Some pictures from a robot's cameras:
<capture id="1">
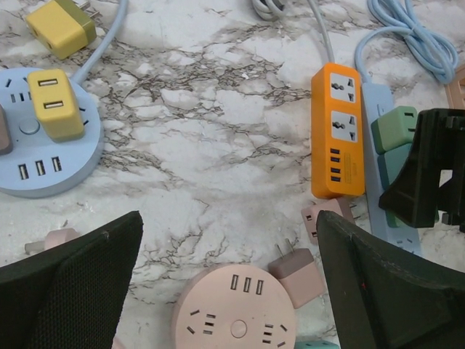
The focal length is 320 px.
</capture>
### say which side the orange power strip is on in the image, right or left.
right

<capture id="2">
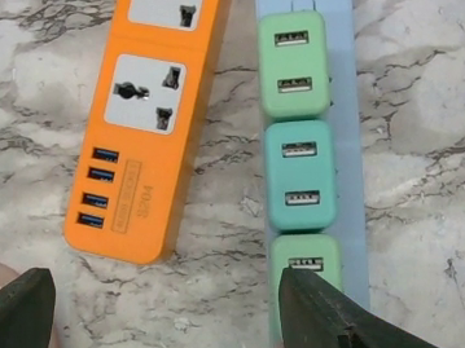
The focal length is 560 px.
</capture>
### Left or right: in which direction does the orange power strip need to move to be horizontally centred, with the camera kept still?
right

